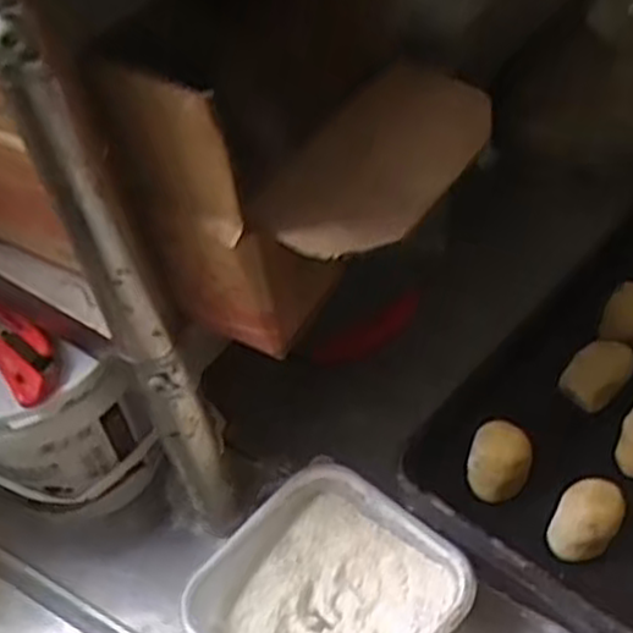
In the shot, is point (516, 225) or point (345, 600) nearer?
point (345, 600)

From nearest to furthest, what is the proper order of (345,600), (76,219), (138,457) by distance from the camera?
(76,219) → (345,600) → (138,457)

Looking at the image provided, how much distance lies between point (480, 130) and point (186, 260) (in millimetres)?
168

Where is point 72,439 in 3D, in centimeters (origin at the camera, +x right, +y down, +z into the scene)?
(-16.9, 8.7, 63.8)

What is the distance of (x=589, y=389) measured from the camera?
0.652 meters

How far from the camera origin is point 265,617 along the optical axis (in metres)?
0.624

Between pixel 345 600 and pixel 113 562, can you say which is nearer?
pixel 345 600

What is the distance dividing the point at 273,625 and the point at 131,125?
360 mm

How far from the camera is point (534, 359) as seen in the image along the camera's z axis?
29.65 inches

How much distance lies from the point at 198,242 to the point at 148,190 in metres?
0.035

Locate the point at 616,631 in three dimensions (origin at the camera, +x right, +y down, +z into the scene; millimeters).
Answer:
(184, 193, 526)

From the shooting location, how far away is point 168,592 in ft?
2.246

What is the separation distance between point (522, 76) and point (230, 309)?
454mm

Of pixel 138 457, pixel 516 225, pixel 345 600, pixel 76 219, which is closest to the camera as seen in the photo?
pixel 76 219

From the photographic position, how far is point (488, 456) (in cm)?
59.4

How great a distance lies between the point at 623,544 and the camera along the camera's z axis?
58.1 centimetres

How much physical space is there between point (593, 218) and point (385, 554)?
49.0cm

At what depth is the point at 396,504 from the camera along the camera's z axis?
0.632m

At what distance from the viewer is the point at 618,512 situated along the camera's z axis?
55.9 cm

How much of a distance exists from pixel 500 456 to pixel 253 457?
0.778 ft

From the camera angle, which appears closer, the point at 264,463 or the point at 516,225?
the point at 264,463

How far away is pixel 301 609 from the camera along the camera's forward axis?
627 mm

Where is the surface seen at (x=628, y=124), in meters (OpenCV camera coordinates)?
(0.304, -0.186, 0.878)
